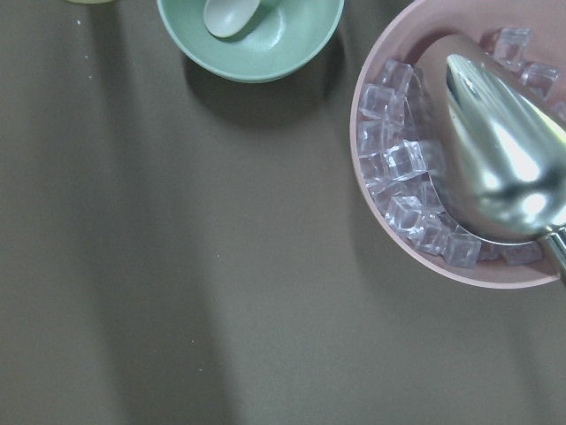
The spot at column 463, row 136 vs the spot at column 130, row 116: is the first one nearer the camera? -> Yes
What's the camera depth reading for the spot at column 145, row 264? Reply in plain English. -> 34.5 cm from the camera.
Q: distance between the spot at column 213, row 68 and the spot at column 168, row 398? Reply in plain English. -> My estimate is 27.0 cm.
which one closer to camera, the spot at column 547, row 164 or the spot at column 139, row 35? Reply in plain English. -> The spot at column 547, row 164 is closer.
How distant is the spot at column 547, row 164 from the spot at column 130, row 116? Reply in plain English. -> Just about 31.0 cm.
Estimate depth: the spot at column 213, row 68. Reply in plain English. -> The depth is 29.7 cm.
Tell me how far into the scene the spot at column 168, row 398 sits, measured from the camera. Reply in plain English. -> The camera is 34.4 cm from the spot at column 168, row 398.
